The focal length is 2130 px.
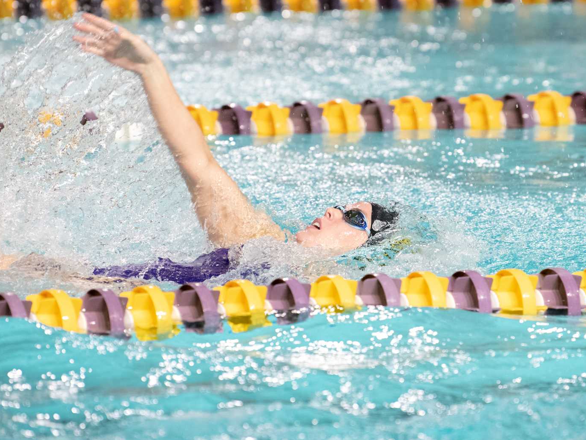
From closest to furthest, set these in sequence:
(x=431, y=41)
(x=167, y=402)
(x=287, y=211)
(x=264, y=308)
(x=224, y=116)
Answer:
1. (x=167, y=402)
2. (x=264, y=308)
3. (x=287, y=211)
4. (x=224, y=116)
5. (x=431, y=41)

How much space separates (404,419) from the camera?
4.77 m

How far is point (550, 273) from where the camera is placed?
6.21 m

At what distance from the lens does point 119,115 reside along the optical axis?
7083 mm

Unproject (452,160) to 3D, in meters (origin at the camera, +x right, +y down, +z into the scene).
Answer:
(0.73, -0.27, 9.67)

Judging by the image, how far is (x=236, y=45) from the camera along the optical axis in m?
13.9

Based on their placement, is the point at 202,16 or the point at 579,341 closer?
the point at 579,341

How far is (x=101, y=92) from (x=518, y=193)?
214 centimetres

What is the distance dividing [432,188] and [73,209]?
6.72 ft

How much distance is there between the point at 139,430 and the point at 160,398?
0.30m

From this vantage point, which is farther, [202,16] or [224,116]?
[202,16]

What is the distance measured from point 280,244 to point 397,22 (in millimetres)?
9196

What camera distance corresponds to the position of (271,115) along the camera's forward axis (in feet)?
34.3

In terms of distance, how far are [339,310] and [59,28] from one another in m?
1.46

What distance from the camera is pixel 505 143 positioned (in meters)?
10.2

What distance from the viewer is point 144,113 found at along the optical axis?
25.0 feet

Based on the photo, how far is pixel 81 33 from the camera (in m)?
6.03

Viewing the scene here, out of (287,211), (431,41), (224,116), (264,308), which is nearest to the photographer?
(264,308)

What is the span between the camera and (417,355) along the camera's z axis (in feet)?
17.9

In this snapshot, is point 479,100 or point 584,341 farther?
point 479,100

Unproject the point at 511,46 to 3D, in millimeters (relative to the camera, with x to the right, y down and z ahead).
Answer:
(1437, -1141, 13991)

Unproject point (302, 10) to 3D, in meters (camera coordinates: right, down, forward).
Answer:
(0.07, -1.57, 15.93)

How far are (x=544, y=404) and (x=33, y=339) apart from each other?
1.33m
